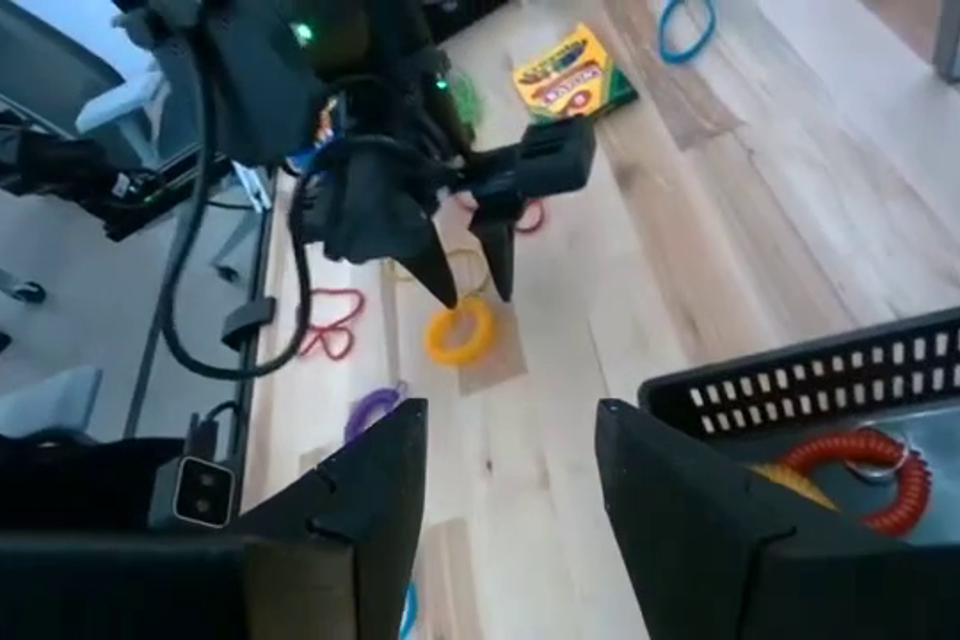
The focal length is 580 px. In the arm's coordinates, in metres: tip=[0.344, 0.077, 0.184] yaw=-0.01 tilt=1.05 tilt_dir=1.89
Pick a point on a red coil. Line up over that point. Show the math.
Red coil: at (848, 463)
Where the gripper would land: (702, 590)
Gap right in the image ≈ 0.071 m
Gap up in the image ≈ 0.043 m
Image right, in the arm's axes = (cos(yaw), sin(yaw)) = (cos(-0.01), sin(-0.01)) = (1.000, -0.010)
Image up, in the arm's axes = (-sin(yaw), cos(yaw)) = (0.010, 1.000)
Move = gap right * image right + gap up * image up = 0.071 * (1.000, -0.010) + 0.043 * (0.010, 1.000) = (0.071, 0.042) m
Target = tip + move = (0.344, 0.077) + (0.071, 0.042) = (0.415, 0.119) m
Distance to move = sqrt(0.071^2 + 0.042^2) = 0.082 m
Lined up to begin with (within 0.02 m)? 0.082 >= 0.02, so no
